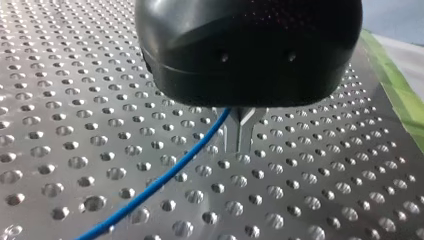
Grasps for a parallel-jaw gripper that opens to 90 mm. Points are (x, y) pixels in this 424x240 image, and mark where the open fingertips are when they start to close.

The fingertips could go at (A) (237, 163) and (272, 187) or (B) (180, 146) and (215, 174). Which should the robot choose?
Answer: B

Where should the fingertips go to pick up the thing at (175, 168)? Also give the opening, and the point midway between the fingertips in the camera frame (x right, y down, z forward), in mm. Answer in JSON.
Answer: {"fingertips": [[169, 137], [220, 189]], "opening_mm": 45, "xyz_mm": [-12, 17, 158]}

